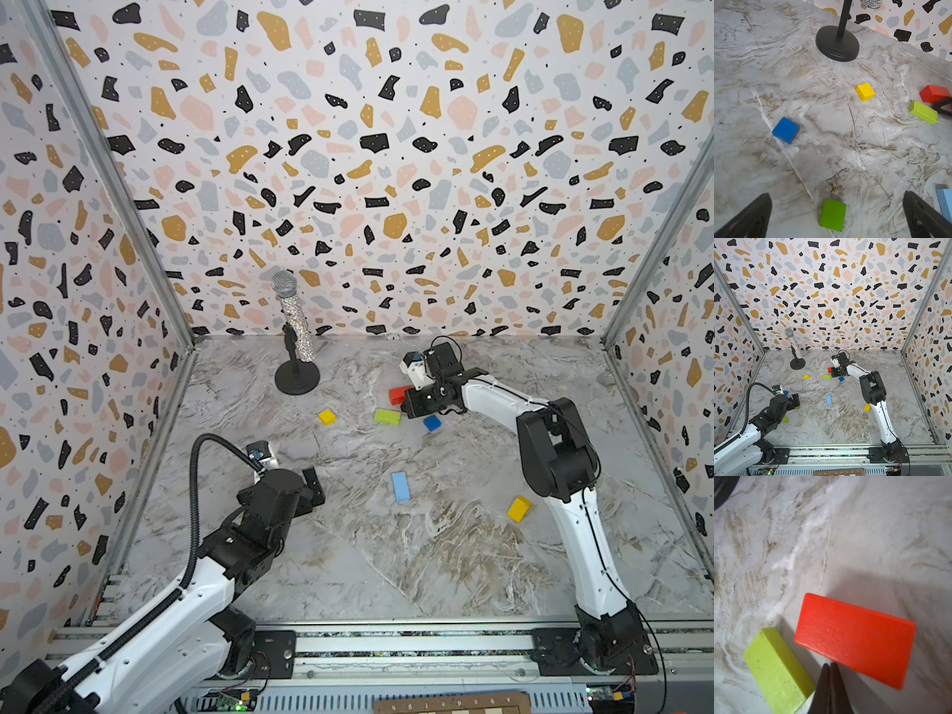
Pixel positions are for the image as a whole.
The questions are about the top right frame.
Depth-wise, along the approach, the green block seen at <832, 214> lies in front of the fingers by 45 millimetres.
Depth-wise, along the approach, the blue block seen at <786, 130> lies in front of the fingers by 120 millimetres.
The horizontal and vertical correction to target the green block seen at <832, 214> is 6 millimetres to the left and 86 millimetres down.
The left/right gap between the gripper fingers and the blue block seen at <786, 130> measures 77 millimetres to the left.
